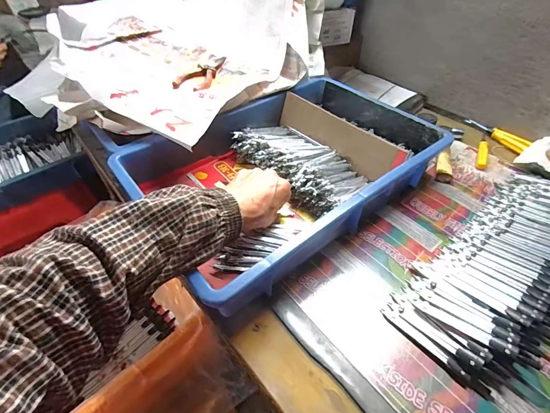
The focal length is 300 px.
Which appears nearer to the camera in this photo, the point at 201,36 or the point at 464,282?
the point at 464,282

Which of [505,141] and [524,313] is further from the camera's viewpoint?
[505,141]

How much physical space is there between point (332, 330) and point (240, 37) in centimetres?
57.0

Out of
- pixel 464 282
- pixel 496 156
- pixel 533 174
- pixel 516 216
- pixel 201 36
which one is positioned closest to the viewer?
pixel 464 282

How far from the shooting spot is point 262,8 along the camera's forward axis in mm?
595

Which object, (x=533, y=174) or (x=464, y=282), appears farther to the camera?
(x=533, y=174)

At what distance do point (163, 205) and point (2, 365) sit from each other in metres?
0.14

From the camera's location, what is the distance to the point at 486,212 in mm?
448

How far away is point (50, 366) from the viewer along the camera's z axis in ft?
0.62

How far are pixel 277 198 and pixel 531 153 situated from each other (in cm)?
47.2

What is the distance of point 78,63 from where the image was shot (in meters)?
0.47

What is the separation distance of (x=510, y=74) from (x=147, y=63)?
65.5 centimetres

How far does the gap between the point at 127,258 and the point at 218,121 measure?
31.2cm

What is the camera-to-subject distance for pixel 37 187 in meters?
0.70

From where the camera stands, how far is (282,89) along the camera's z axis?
1.785ft

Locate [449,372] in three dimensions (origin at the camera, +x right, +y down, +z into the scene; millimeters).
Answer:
(174, 166, 304)

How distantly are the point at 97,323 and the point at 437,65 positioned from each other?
28.86 inches

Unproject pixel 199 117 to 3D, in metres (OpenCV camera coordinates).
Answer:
(-0.114, -0.134, 0.458)

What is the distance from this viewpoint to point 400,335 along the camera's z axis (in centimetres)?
33.3

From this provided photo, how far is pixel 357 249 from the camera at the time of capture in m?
0.41

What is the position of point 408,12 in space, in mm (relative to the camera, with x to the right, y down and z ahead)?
(274, -395, 622)

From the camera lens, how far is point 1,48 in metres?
0.88

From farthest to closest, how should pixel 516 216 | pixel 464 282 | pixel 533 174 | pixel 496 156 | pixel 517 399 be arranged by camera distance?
1. pixel 496 156
2. pixel 533 174
3. pixel 516 216
4. pixel 464 282
5. pixel 517 399
